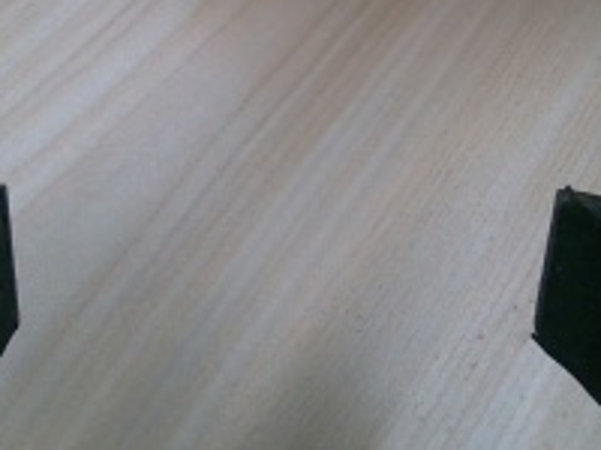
How far does point x=512, y=283 sit from point x=280, y=388? Give it in cm. Number only. 6.0
Measure how far point x=332, y=418 and point x=380, y=31 are from each other. Give it in cm. Number only. 10.3
Would you say point x=280, y=388 lies more than 6 centimeters from where the camera is? (yes/no) yes
What's the range from the camera to point x=512, y=283? Give it in cm. Number only. 15.8
Relative to the camera, is point x=163, y=367 nearer than point x=536, y=157? (yes/no) yes
In this image, which is closer: point x=380, y=31 or point x=332, y=418? point x=332, y=418
How far is point x=368, y=61 from where the picture was taken? Give it in cm. Number only. 17.5
